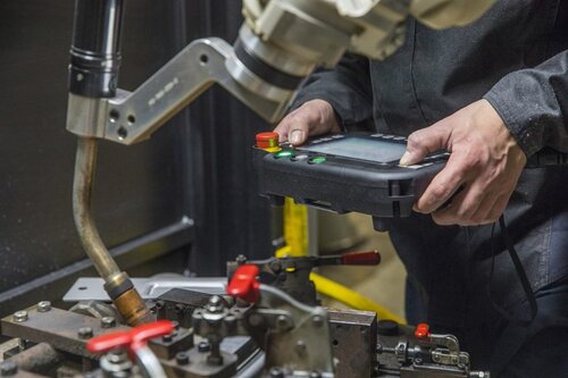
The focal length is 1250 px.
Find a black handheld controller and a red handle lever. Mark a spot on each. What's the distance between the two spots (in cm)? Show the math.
Black handheld controller: at (343, 174), depth ≈ 159.6 cm
Red handle lever: at (130, 337), depth ≈ 133.2 cm
Offset in the image plane ≈ 29.9 cm
Depth offset = 159.6 - 133.2 = 26.4 cm
Straight-line distance = sqrt(offset in the image plane^2 + depth offset^2) = sqrt(29.9^2 + 26.4^2) = 39.9 cm
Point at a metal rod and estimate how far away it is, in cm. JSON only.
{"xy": [95, 243], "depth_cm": 150.2}
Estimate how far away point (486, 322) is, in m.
1.89
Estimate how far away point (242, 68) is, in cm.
134.5
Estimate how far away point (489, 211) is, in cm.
166.3
